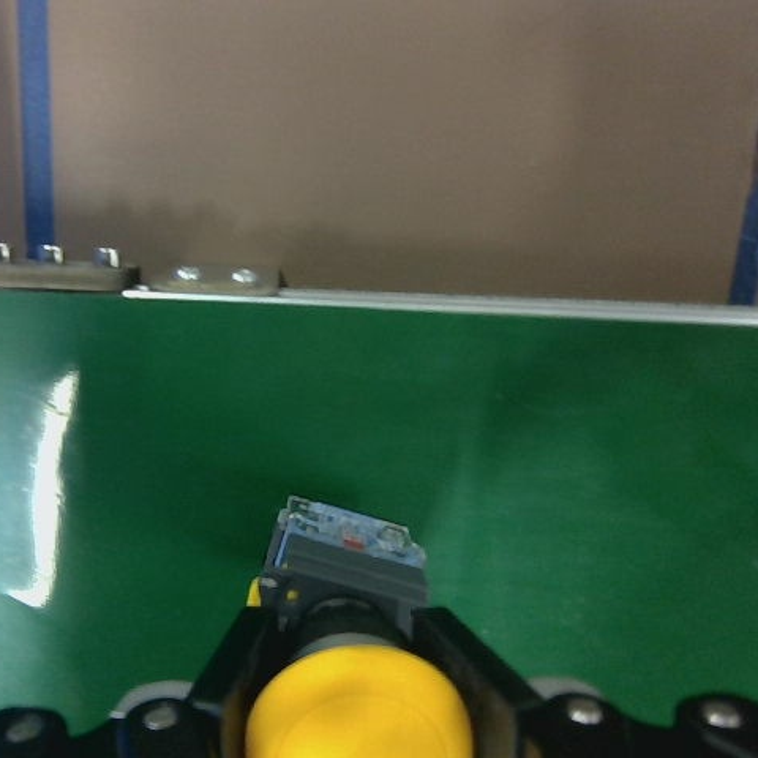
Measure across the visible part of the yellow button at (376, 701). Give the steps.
Actual span: about 3.4 cm
Edges: (256, 701), (461, 701)
Span in pixels = 461 - 256 = 205 px
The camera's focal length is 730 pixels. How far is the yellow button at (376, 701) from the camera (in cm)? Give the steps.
Distance = focal length * actual span / span in pixels = 730 * 3.4 / 205 = 12.1 cm
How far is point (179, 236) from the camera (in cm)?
25.5
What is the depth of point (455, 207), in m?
0.25
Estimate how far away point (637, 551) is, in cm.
20.3
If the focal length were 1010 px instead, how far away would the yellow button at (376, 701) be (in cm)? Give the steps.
Distance = focal length * actual span / span in pixels = 1010 * 3.4 / 205 = 16.8 cm
